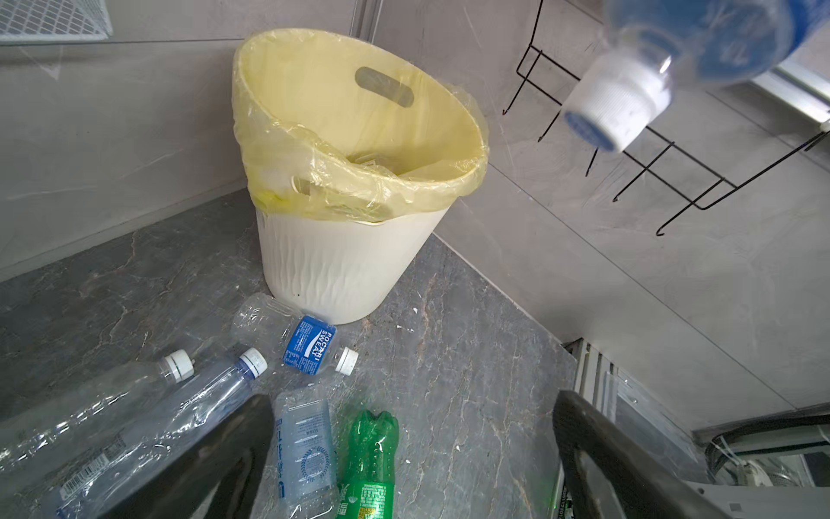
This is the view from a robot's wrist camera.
### left or right of the gripper, the green bottle at column 371, row 453?
Left.

### left or right of the gripper, the Pocari bottle at column 310, row 346?
Left.

### For the tool to point directly at the green bottle at column 371, row 453, does it move up or down in the camera picture?
Down.

